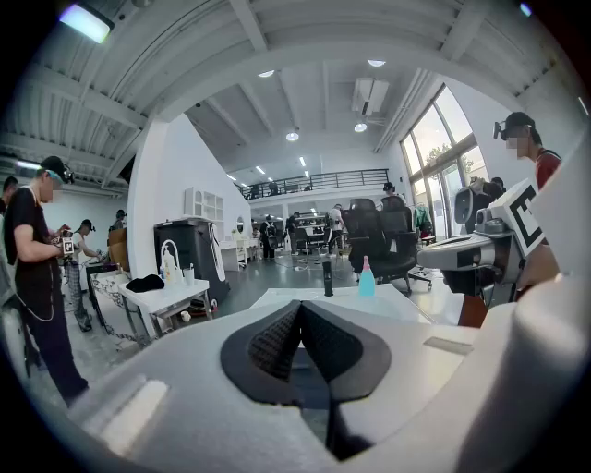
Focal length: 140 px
Prompt: Could you estimate how far the bottle near [367, 278] is from the camera? If it isn't there, say NOT_FOUND.
Response: 62 centimetres, roughly.

